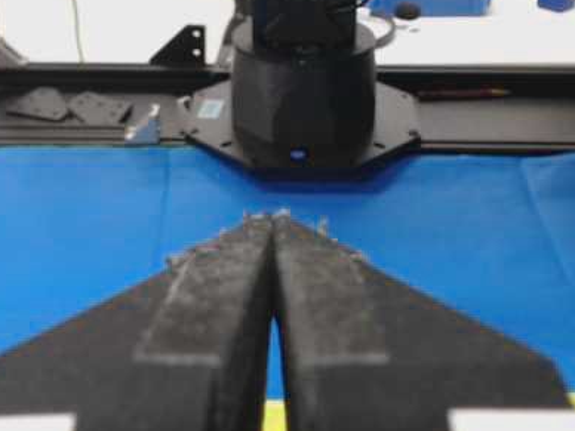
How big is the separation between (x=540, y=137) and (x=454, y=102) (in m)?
0.097

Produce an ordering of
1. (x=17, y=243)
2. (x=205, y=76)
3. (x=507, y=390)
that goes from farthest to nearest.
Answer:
(x=205, y=76)
(x=17, y=243)
(x=507, y=390)

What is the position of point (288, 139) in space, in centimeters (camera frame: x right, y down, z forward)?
(0.1, -6.4, 81.9)

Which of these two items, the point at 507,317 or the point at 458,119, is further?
the point at 458,119

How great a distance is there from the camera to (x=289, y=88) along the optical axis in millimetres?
794

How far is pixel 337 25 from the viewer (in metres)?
0.788

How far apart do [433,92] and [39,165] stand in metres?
0.392

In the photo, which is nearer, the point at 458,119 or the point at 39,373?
the point at 39,373

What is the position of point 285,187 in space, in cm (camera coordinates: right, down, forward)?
(-0.2, -2.3, 77.8)

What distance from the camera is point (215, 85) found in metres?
0.924

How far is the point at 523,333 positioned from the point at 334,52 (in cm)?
71.6

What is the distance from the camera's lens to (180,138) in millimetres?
865

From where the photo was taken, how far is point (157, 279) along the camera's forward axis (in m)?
0.118

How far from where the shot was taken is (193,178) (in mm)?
784

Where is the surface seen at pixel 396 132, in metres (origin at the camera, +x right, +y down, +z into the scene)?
(0.095, -0.073, 0.844)

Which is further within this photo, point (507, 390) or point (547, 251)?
point (547, 251)

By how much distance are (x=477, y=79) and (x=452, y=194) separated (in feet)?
0.761

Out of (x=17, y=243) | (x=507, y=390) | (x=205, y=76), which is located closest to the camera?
(x=507, y=390)

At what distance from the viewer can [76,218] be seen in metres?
0.725

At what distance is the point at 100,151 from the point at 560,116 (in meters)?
0.432

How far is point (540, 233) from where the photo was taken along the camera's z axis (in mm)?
728

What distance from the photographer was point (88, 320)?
0.102m

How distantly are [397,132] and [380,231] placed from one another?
0.151 metres
